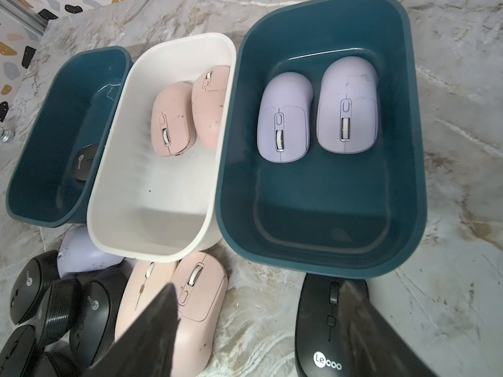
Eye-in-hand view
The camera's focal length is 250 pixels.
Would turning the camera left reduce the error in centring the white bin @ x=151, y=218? yes
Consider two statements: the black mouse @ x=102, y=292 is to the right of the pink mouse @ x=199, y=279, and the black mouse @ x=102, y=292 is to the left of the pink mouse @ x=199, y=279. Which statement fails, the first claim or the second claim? the first claim
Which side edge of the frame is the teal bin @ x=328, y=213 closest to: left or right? right
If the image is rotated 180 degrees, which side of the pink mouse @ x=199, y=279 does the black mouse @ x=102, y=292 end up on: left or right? right
